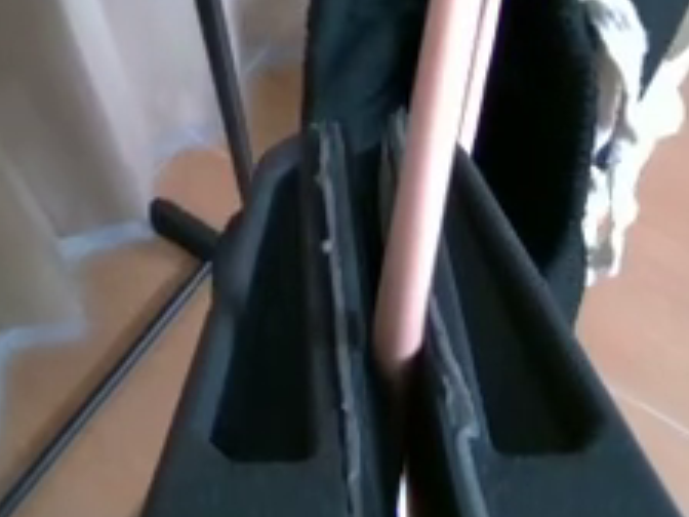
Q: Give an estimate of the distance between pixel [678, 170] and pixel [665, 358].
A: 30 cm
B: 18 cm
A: A
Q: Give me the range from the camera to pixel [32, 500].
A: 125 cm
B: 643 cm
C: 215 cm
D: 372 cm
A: A
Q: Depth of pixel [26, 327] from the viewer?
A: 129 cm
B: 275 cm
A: A
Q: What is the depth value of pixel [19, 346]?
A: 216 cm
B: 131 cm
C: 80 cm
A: B
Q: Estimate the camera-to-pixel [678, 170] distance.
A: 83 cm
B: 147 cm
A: B
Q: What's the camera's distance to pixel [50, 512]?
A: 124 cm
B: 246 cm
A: A
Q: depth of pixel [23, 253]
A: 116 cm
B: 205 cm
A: A
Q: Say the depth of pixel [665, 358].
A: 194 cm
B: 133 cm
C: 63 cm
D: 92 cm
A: B
